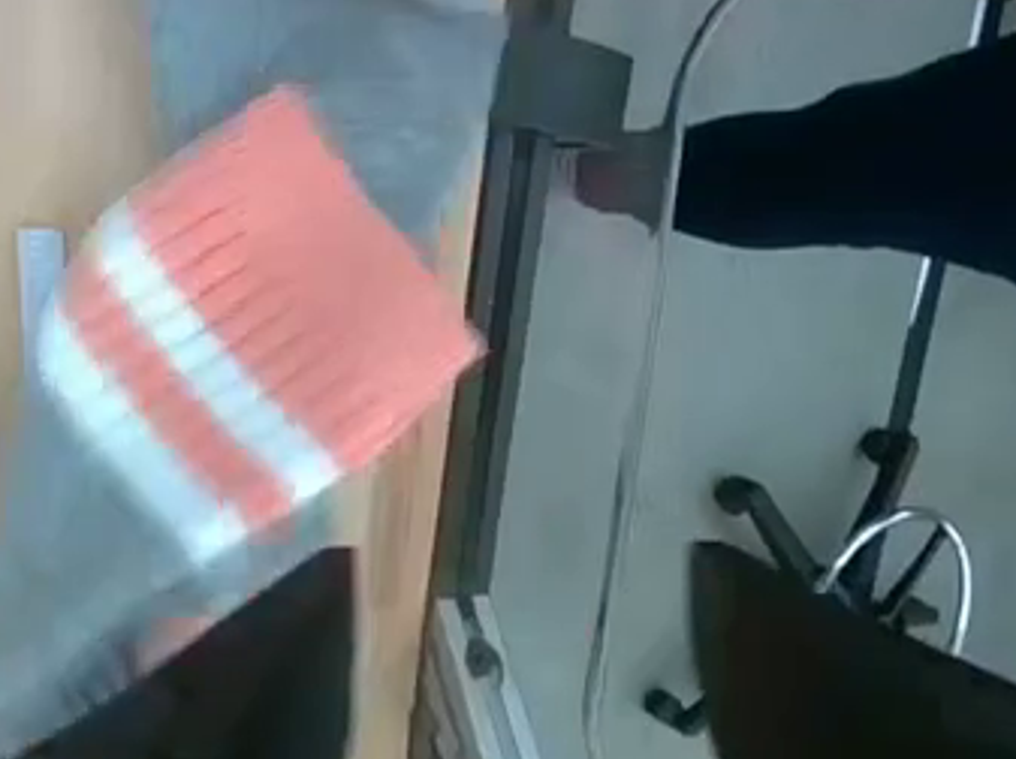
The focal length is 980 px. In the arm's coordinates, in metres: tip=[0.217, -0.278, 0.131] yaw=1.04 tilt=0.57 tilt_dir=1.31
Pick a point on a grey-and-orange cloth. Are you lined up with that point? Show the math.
Grey-and-orange cloth: at (215, 402)
Spot straight below the gripper: (177, 404)
Gap right in the image ~ 0.008 m
Gap up in the image ~ 0.000 m
Image right, in the arm's axes = (cos(yaw), sin(yaw)) = (cos(1.04), sin(1.04)) = (0.506, 0.862)
Image up, in the arm's axes = (-sin(yaw), cos(yaw)) = (-0.862, 0.506)
Move = gap right * image right + gap up * image up = 0.008 * (0.506, 0.862) + 0.000 * (-0.862, 0.506) = (0.004, 0.007) m
Target = tip + move = (0.217, -0.278) + (0.004, 0.007) = (0.221, -0.271) m
Length of the move = sqrt(0.004**2 + 0.007**2) = 0.008 m
Lined up (within 0.02 m)? 0.008 < 0.02, so yes
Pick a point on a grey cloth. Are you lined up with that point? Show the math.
Grey cloth: at (275, 19)
Spot straight below the gripper: (177, 404)
Gap right in the image ~ 0.030 m
Gap up in the image ~ 0.087 m
Image right, in the arm's axes = (cos(yaw), sin(yaw)) = (cos(1.04), sin(1.04)) = (0.506, 0.862)
Image up, in the arm's axes = (-sin(yaw), cos(yaw)) = (-0.862, 0.506)
Move = gap right * image right + gap up * image up = 0.030 * (0.506, 0.862) + 0.087 * (-0.862, 0.506) = (-0.060, 0.070) m
Target = tip + move = (0.217, -0.278) + (-0.060, 0.070) = (0.157, -0.208) m
Length of the move = sqrt((-0.060)**2 + 0.070**2) = 0.092 m
Lined up (within 0.02 m)? 0.092 >= 0.02, so no
